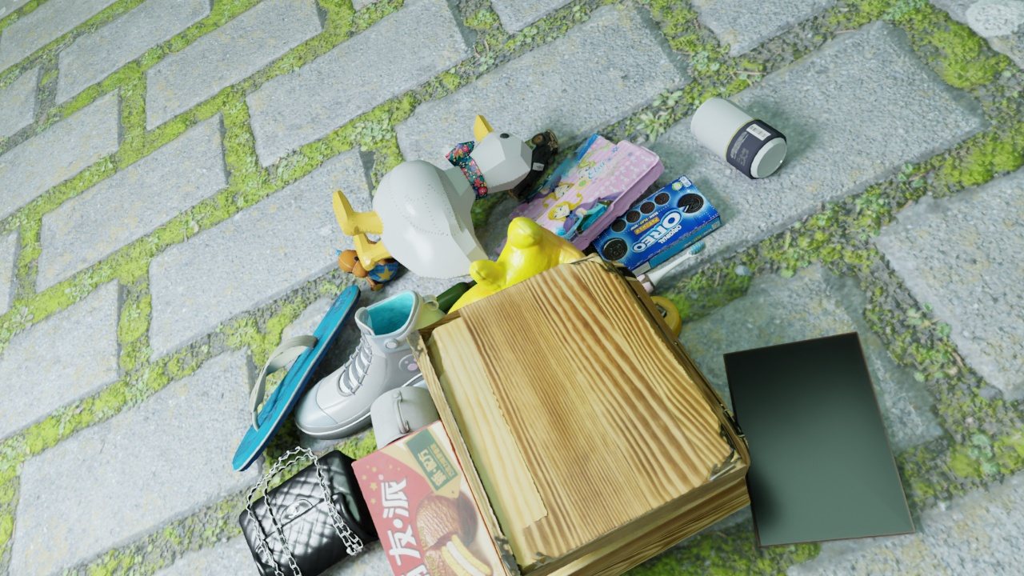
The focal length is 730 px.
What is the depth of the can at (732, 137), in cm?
93.1
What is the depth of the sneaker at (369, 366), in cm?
91.9
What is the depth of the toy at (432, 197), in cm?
95.5
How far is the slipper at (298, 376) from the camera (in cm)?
99.6
